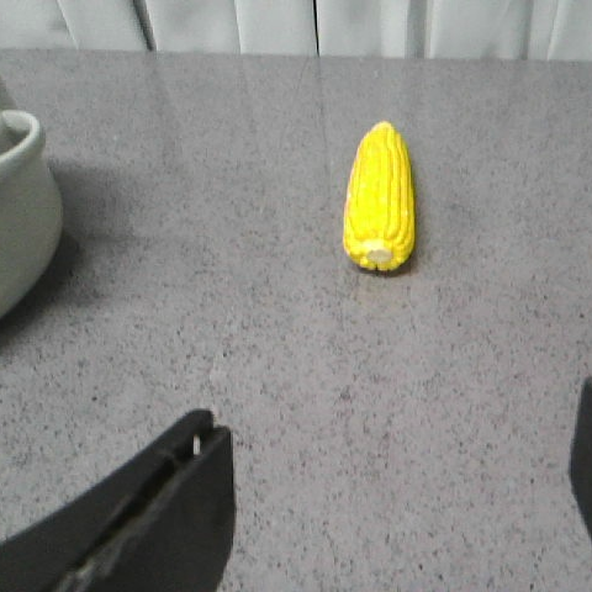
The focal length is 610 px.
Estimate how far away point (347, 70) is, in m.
0.687
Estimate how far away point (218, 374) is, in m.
0.372
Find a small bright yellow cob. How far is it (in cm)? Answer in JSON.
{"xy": [379, 206], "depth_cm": 43.1}
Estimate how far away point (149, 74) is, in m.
0.669
